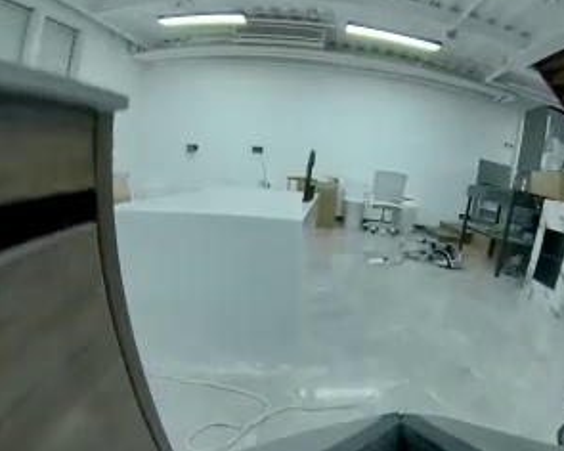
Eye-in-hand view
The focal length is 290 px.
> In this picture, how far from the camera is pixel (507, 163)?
About 4.185 meters
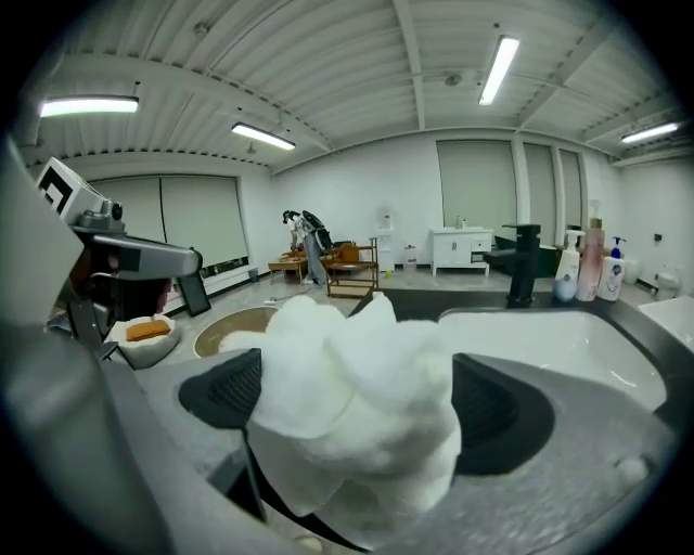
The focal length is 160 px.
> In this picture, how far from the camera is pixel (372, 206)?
About 3.271 meters
